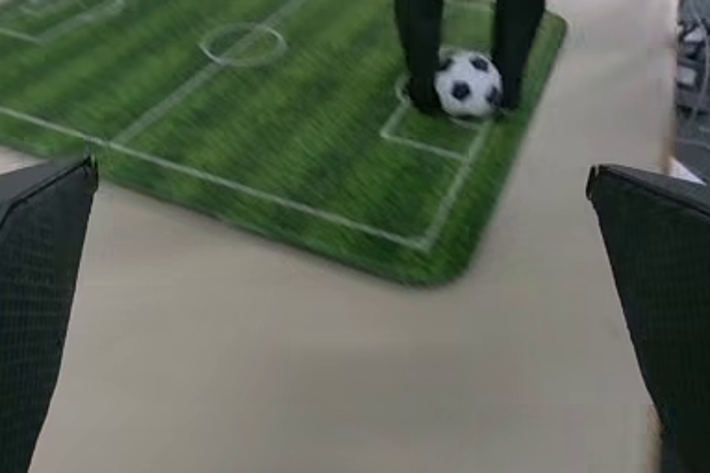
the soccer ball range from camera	24.8 centimeters
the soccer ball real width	2.2 centimeters
